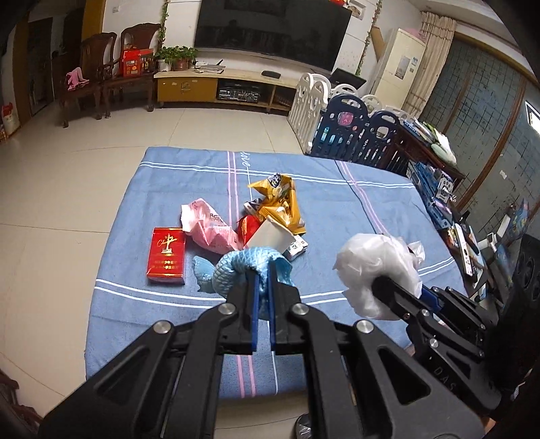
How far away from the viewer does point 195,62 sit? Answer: approx. 5.7ft
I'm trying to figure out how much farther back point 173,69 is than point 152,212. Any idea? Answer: approx. 4.0ft
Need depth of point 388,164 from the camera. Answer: approx. 5.0ft
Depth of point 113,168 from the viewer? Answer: approx. 3.6ft
